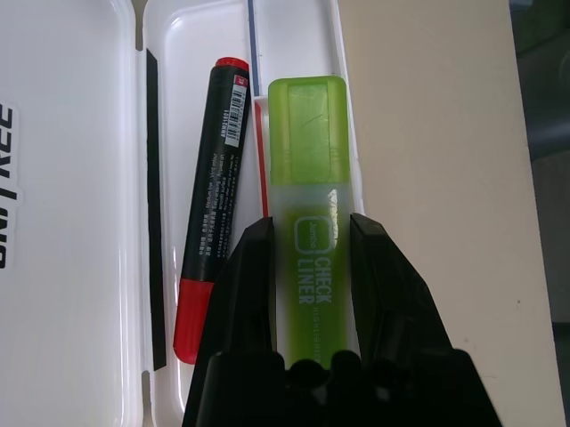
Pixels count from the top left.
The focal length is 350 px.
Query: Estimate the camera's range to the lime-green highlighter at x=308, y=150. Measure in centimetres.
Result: Its depth is about 10.7cm.
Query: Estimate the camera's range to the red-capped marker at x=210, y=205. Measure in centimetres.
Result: Its depth is about 13.9cm.
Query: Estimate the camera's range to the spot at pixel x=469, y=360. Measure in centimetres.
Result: Its depth is about 6.2cm.
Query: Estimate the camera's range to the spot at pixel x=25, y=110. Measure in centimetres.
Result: Its depth is about 12.1cm.
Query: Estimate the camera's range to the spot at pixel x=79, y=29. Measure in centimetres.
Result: Its depth is about 14.1cm.
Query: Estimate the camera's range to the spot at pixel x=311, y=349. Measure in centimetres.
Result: Its depth is about 10.7cm.
